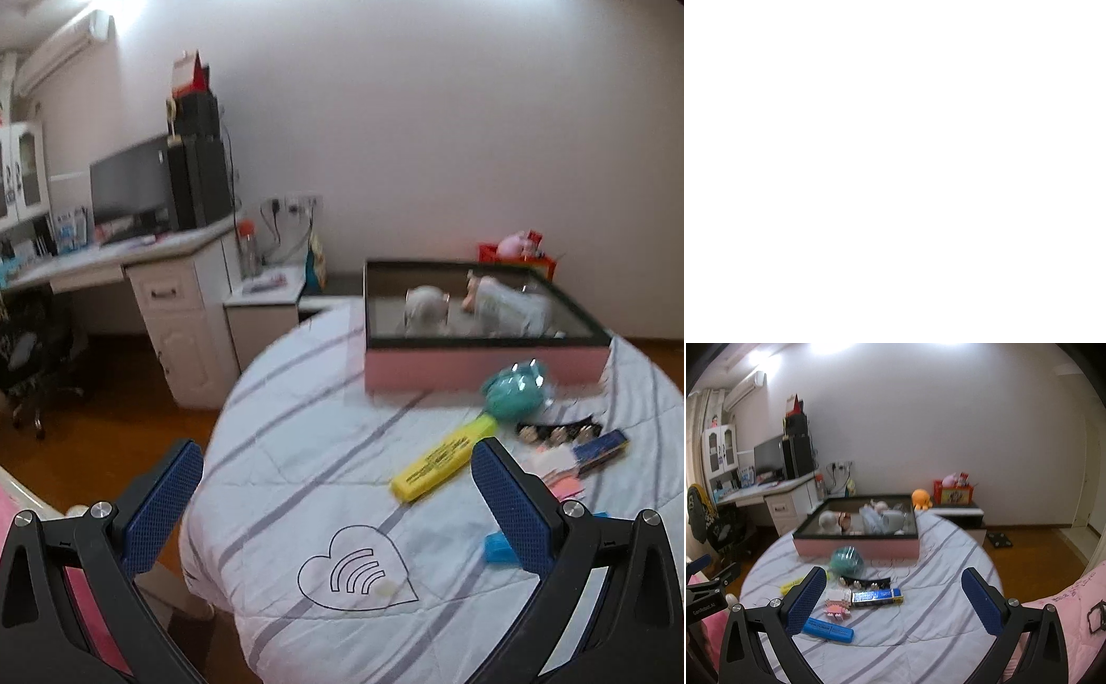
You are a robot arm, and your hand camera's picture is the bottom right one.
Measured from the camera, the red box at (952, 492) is 127.2 centimeters away.
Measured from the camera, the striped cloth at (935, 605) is 21.7 centimeters away.
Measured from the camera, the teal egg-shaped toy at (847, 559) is 27.2 centimeters away.
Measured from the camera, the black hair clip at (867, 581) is 26.0 centimeters away.
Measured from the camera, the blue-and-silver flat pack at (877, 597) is 22.7 centimeters away.
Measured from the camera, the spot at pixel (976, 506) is 127.4 centimeters away.
